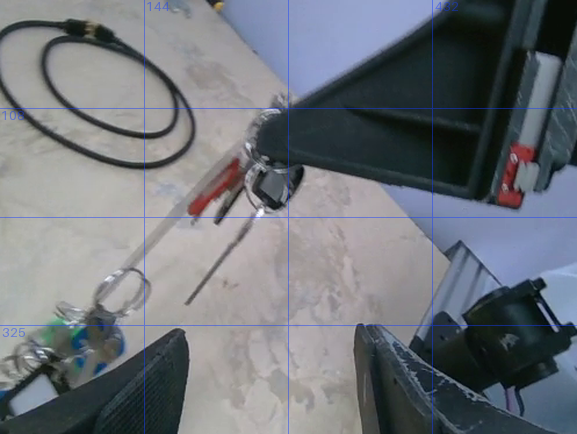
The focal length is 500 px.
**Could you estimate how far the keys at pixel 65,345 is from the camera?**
~0.314 m

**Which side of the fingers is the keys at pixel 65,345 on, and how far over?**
Left: 0.143 m

